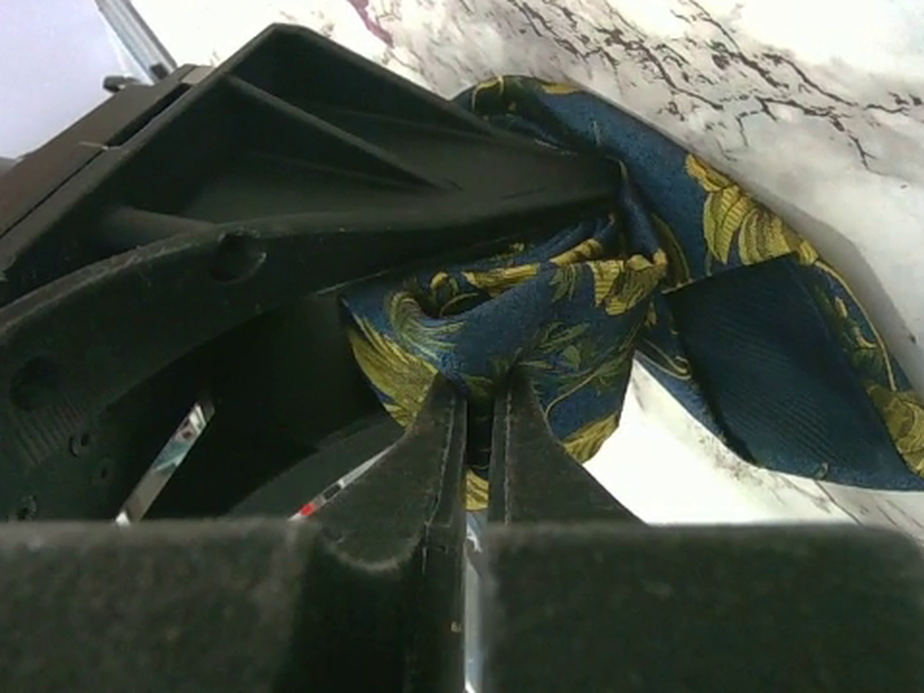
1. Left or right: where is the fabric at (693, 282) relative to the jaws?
Right.
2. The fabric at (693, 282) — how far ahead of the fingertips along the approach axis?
16 millimetres.
